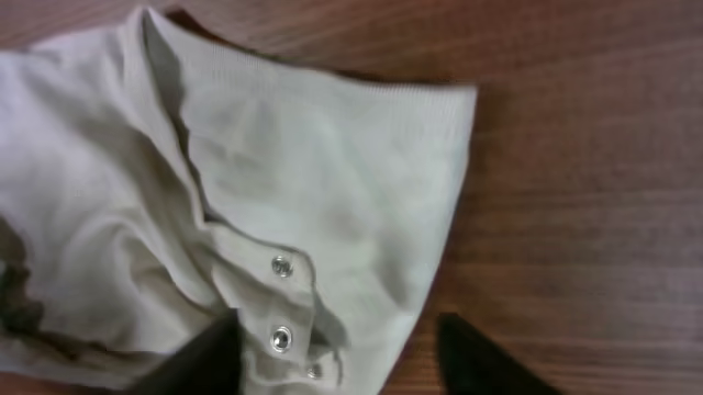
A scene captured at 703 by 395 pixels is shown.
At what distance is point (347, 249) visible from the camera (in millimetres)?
138

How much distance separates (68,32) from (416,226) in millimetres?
163

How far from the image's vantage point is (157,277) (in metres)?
0.170

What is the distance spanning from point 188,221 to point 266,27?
0.088 m

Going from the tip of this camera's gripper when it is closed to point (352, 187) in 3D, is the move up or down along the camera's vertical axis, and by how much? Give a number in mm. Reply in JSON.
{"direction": "up", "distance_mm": 38}

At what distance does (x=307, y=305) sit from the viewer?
15.2 cm

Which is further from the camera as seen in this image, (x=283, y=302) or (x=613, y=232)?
(x=283, y=302)

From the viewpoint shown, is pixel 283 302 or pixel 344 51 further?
pixel 283 302

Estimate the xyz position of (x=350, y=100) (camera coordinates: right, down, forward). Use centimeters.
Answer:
(0.1, -3.3, 12.1)

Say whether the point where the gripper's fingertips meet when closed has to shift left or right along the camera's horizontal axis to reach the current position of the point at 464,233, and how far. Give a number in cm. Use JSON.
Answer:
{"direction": "right", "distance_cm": 4.2}

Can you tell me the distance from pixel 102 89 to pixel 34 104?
0.034 metres

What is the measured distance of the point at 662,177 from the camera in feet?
0.346

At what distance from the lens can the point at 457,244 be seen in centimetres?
12.9

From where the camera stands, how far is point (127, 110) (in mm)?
147

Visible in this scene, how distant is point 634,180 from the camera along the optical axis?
10.8 centimetres

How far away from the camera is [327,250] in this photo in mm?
141

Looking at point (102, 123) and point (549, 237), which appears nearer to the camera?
point (549, 237)

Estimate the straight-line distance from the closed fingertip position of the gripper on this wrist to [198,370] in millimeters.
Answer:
41

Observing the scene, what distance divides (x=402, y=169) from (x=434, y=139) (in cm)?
1.4

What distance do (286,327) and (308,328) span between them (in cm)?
1.0

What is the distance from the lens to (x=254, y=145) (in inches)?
5.33

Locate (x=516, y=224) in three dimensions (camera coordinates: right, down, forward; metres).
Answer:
(0.058, 0.010, 0.121)

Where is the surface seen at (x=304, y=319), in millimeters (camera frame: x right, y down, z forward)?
(-19, 54, 155)

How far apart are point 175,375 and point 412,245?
89 millimetres

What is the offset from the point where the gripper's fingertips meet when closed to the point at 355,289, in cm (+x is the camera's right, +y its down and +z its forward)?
(0.3, 0.2, 4.7)
